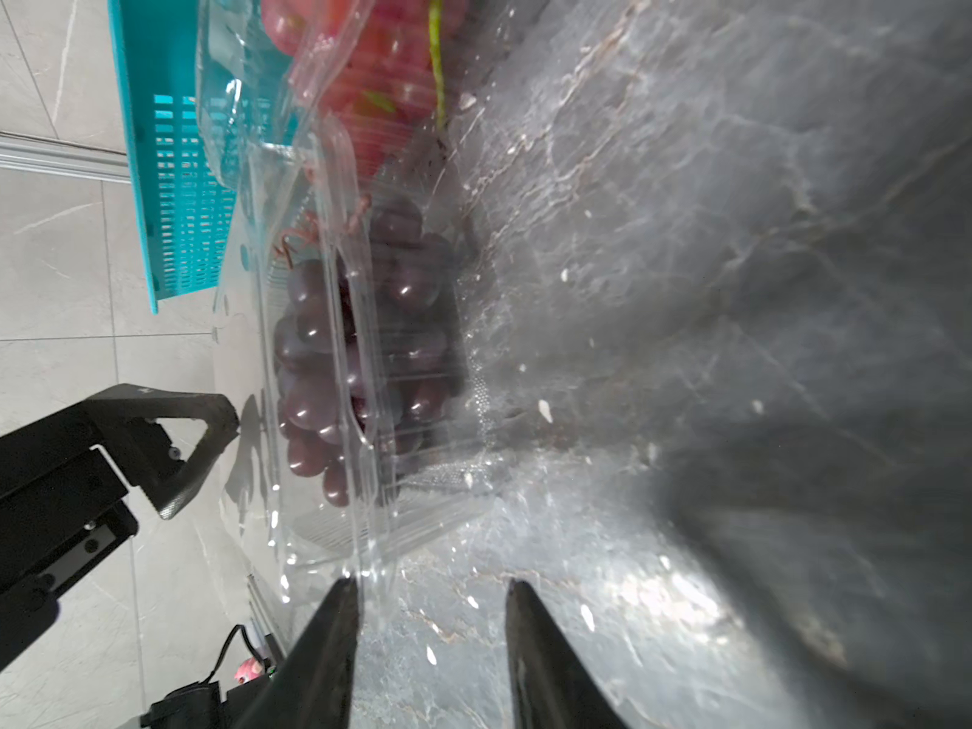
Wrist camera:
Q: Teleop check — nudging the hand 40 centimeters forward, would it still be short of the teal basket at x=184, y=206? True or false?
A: False
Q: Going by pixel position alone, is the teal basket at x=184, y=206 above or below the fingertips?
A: Above
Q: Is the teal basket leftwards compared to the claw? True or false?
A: True
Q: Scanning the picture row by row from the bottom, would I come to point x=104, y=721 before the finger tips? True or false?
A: True
